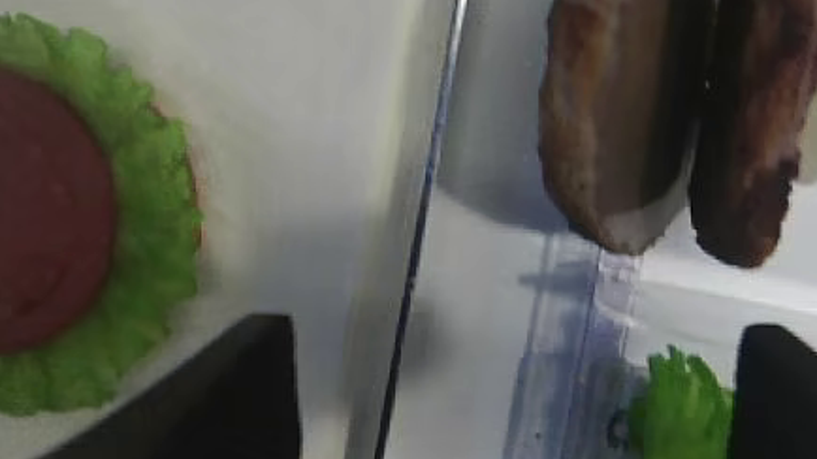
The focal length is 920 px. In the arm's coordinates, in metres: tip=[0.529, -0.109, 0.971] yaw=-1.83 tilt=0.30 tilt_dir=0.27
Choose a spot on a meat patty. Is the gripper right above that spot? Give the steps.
Meat patty: pixel (19, 202)
Going straight down, the gripper lands at: (581, 247)
Offset right in the image ≈ -0.163 m
Offset up in the image ≈ 0.000 m
Image right, in the arm's axes = (cos(yaw), sin(yaw)) = (cos(-1.83), sin(-1.83)) = (-0.256, -0.967)
Image up, in the arm's axes = (-sin(yaw), cos(yaw)) = (0.967, -0.256)
Move = offset right · image right + offset up · image up = -0.163 · (-0.256, -0.967) + 0.000 · (0.967, -0.256) = (0.042, 0.158) m
Target = tip + move = (0.529, -0.109) + (0.042, 0.158) = (0.571, 0.049) m
Distance to move = √(0.042² + 0.158²) = 0.163 m
Lined up (within 0.02 m)? 0.163 ≥ 0.02, so no
